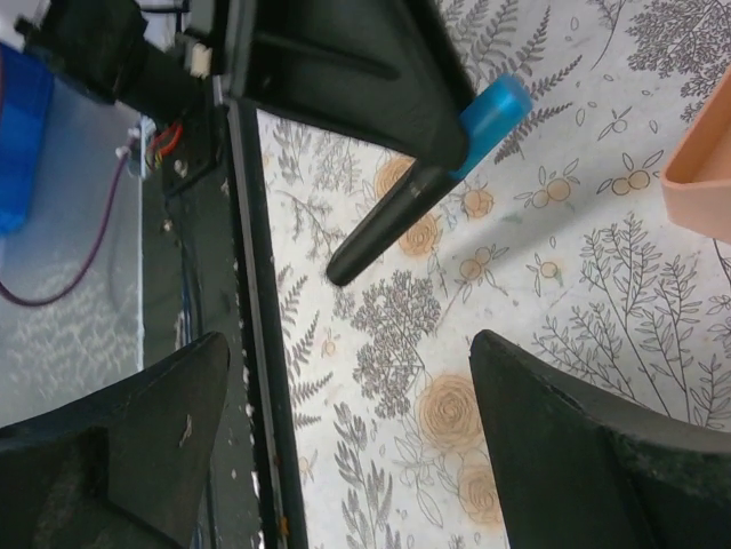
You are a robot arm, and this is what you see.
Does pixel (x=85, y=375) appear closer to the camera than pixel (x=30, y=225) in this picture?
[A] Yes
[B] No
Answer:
[A]
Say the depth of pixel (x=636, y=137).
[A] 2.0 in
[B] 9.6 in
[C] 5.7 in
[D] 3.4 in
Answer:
[B]
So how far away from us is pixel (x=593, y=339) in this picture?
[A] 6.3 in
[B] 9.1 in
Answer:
[B]
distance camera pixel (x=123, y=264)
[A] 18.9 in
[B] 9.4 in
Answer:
[A]
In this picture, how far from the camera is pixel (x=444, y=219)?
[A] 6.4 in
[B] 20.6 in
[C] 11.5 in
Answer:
[C]
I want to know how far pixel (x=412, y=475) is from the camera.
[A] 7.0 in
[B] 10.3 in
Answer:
[B]
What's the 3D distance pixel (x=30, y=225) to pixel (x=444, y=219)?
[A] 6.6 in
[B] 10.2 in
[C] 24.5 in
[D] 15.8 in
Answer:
[C]
